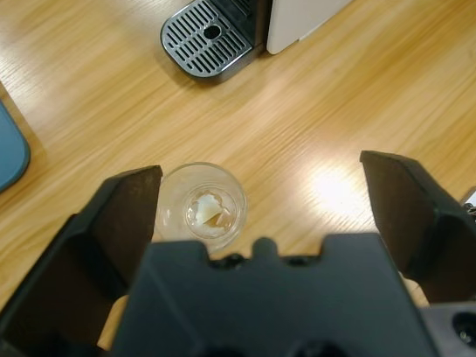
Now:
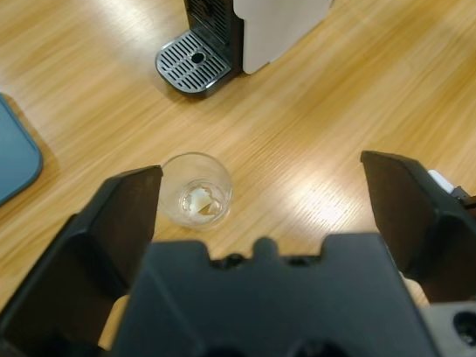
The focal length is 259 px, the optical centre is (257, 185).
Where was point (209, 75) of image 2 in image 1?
[224, 55]
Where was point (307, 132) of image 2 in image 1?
[339, 130]
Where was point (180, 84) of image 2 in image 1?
[189, 65]
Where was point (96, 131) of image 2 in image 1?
[91, 119]
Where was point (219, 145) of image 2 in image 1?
[234, 142]
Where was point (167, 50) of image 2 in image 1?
[175, 21]
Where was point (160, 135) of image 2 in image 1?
[164, 127]
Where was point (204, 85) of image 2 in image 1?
[219, 67]
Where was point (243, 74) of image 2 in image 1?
[266, 54]
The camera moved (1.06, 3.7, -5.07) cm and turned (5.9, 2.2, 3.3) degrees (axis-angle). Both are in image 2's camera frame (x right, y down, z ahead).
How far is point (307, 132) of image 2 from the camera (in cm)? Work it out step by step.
Match in image 1: (339, 130)
Lens distortion: small
With the camera's turn undone = (339, 130) rotated by (-5.9, -2.2, -3.3) degrees = (324, 154)
Shift in y = 154 - 132 = 22 px
Pixels from centre = 154 - 185 = -31 px
Depth = (focal length × move down - pixels from centre × move ahead) / shift = (259 × 3.7 - (-31) × (-5.07)) / 22 = (958.3 - 157.17) / 22 = 801.13 / 22 = 36.4 cm
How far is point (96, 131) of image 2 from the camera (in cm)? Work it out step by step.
Match in image 1: (91, 119)
Lens distortion: small
With the camera's turn undone = (91, 119) rotated by (-5.9, -2.2, -3.3) degrees = (77, 155)
Shift in y = 155 - 131 = 24 px
Pixels from centre = 155 - 185 = -30 px
Depth = (focal length × move down - pixels from centre × move ahead) / shift = (259 × 3.7 - (-30) × (-5.07)) / 24 = (958.3 - 152.1) / 24 = 806.2 / 24 = 33.6 cm
